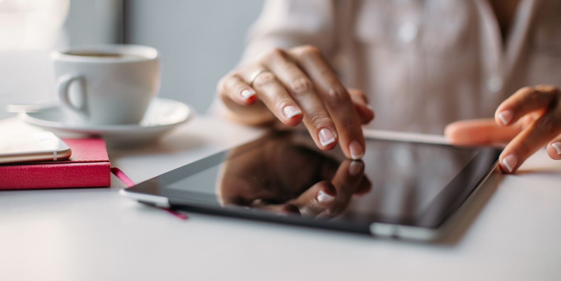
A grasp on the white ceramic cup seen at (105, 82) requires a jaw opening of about 9.1 cm.
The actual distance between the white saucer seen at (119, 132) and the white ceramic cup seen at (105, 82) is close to 4.7 cm.
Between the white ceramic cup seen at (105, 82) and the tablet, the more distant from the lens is the white ceramic cup.
